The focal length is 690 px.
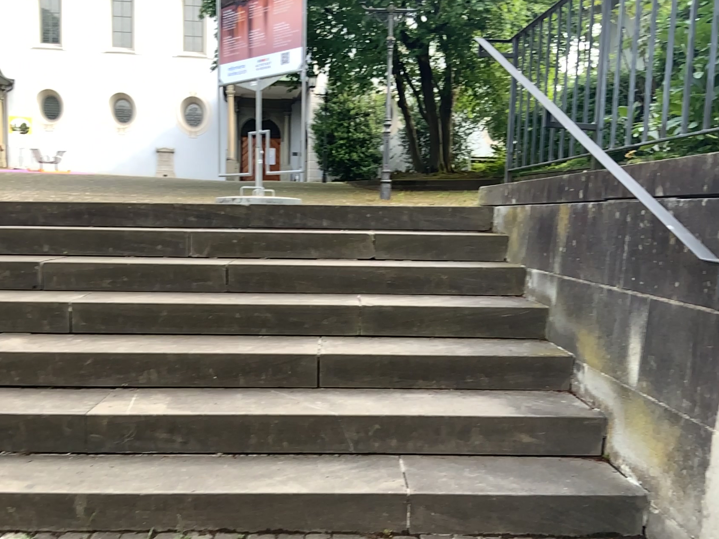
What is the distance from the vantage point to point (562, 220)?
291cm

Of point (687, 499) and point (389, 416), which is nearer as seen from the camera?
point (687, 499)

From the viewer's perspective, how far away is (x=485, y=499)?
218cm

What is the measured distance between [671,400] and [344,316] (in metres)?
1.45

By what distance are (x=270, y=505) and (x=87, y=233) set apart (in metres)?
2.28

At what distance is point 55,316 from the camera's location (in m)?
3.04

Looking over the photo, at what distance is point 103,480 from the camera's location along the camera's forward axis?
2.19 m

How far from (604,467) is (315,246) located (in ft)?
6.19

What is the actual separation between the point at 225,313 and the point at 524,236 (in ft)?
4.89

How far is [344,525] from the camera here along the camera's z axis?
2119 millimetres

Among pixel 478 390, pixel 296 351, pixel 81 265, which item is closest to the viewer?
pixel 478 390

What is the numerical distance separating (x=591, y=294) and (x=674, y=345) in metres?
0.58

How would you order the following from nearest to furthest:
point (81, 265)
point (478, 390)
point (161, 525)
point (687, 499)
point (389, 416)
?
point (687, 499)
point (161, 525)
point (389, 416)
point (478, 390)
point (81, 265)

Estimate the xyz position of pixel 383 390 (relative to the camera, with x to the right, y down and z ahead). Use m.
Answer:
(0.09, 0.46, 2.59)

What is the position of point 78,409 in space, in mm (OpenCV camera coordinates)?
(-1022, 510, 2451)

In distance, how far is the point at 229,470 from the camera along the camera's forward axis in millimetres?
2292

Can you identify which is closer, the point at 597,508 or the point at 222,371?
the point at 597,508

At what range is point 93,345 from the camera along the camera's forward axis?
2.86 metres

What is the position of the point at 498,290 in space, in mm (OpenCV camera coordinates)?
(664, 104, 3318)

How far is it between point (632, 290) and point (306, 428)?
120 cm

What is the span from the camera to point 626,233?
2.38 meters

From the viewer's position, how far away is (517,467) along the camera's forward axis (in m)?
2.35
